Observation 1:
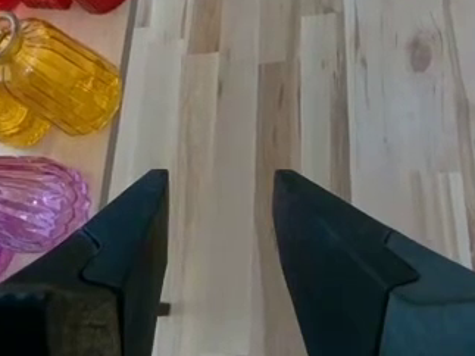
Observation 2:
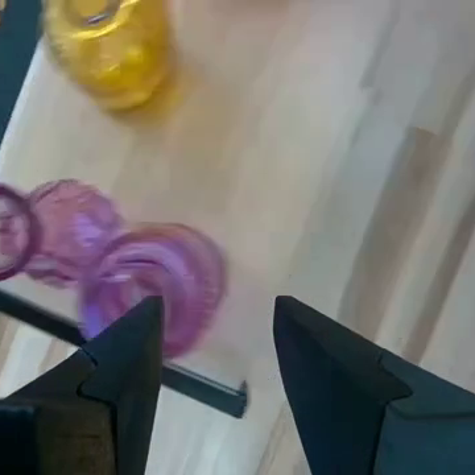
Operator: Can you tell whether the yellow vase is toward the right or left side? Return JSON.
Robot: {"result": "left"}
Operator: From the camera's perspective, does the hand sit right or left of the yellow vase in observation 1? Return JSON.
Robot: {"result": "right"}
